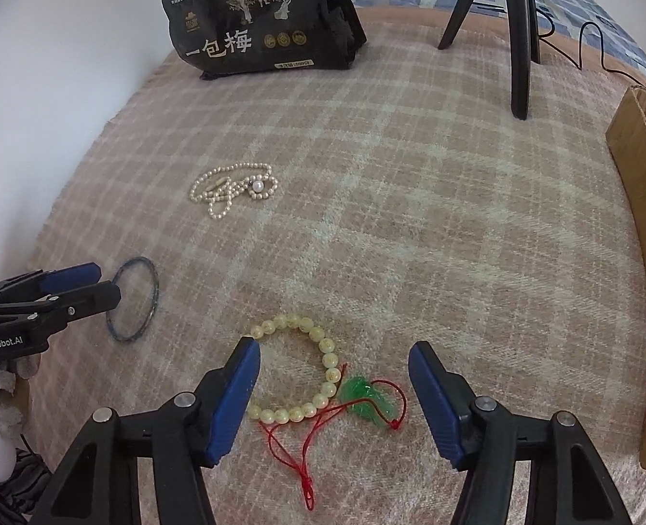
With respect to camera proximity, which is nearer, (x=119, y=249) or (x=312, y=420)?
(x=312, y=420)

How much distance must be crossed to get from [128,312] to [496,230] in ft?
0.85

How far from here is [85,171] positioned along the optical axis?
33.0cm

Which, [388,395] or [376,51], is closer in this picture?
[388,395]

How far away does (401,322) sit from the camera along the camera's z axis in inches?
5.56

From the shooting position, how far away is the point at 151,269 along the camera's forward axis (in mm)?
203

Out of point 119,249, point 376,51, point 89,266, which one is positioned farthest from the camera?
point 376,51

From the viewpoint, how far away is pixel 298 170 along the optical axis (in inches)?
7.96

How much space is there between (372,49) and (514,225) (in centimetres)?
24.5

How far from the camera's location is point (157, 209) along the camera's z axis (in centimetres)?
23.0

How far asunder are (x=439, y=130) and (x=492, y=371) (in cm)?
16.3

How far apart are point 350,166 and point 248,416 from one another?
0.17 meters

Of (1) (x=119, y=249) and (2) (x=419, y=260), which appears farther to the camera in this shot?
(1) (x=119, y=249)

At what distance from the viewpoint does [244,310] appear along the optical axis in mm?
167

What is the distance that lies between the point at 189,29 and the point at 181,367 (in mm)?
376

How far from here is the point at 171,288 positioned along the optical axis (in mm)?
189

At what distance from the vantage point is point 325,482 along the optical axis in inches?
4.58

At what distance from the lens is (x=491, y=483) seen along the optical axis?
0.04 metres

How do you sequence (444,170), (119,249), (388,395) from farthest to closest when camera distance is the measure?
1. (119,249)
2. (444,170)
3. (388,395)

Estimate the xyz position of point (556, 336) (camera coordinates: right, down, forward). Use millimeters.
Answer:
(120, 38, 114)

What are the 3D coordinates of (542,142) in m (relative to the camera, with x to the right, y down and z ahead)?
(0.163, -0.090, 0.163)

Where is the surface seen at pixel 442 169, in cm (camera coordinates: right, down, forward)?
(7.7, -6.0, 17.3)

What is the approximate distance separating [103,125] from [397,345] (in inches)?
22.60
